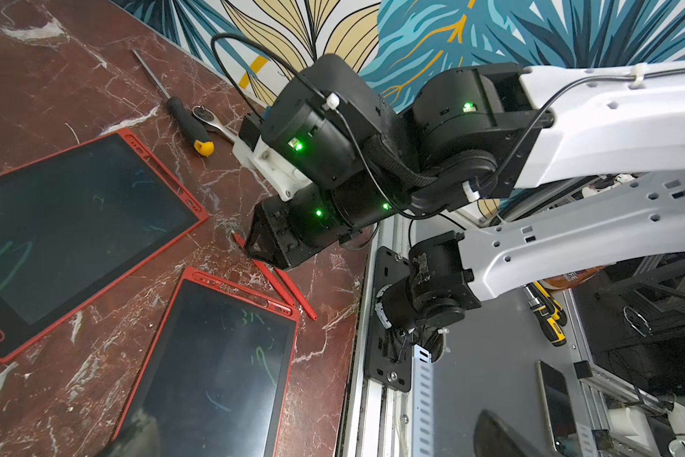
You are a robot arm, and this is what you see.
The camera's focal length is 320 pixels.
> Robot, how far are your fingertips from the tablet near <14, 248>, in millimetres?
331 millimetres
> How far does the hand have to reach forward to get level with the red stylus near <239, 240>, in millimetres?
299 millimetres
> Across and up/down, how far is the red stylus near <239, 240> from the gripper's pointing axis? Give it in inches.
left by 3.8 inches, down by 3.6 inches
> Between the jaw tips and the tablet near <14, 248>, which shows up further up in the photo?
the tablet near <14, 248>
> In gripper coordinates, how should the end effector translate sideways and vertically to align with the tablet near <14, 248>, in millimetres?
left by 268 millimetres, down by 44 millimetres
